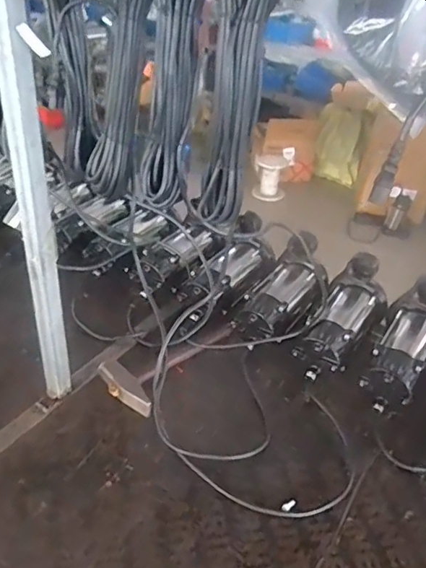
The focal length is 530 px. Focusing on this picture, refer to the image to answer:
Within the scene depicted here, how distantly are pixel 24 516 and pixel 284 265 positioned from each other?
68.1cm

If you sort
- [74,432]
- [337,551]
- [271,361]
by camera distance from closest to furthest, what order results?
[337,551] < [74,432] < [271,361]

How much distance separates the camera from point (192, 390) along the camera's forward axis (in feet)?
2.979

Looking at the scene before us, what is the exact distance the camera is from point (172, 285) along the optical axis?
1.129 metres

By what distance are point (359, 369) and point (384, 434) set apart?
127 millimetres

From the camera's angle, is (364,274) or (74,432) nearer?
(74,432)

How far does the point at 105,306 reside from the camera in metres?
1.156

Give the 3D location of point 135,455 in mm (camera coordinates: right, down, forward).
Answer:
(-118, 259, 798)

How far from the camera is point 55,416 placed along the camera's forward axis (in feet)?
2.756

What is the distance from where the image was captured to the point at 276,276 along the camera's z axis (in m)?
1.112

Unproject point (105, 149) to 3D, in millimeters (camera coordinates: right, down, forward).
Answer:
(-161, -200, 780)

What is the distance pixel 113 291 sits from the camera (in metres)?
1.165

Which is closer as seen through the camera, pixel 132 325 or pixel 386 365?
pixel 386 365

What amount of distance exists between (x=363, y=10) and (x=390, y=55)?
0.052m

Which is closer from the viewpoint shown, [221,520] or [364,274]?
[221,520]

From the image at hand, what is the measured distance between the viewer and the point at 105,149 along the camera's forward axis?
2.559ft

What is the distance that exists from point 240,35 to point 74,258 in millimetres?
733

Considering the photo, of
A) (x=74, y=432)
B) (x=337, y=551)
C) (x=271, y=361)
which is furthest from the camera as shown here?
(x=271, y=361)

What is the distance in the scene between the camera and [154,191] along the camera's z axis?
0.758 m

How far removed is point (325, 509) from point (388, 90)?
21.87 inches

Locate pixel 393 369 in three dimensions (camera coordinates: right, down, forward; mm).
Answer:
(297, 140, 871)

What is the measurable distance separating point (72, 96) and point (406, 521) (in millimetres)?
787

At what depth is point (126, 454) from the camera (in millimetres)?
799
